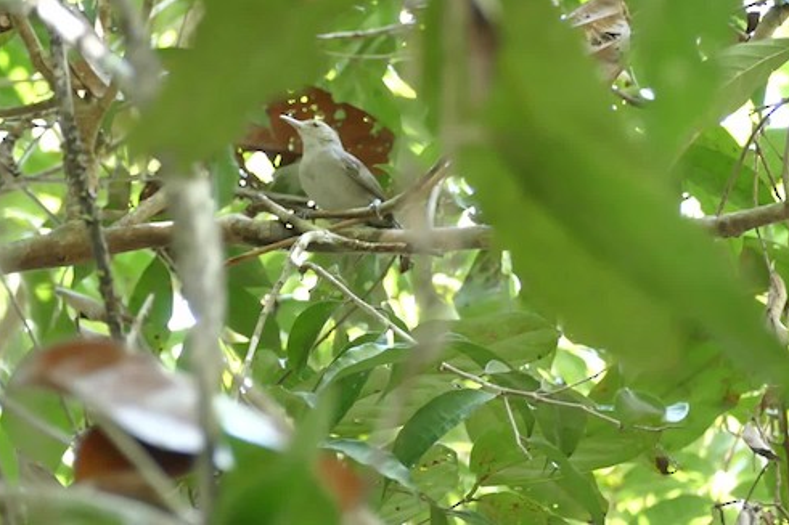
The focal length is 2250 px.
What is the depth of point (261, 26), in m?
0.924
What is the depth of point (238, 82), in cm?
92.2
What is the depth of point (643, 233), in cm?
91.7
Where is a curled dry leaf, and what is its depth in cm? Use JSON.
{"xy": [138, 394], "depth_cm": 90.8}
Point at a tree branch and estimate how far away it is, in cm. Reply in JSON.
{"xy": [126, 240], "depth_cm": 172.5}
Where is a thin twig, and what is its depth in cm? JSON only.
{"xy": [270, 307], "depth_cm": 144.5}
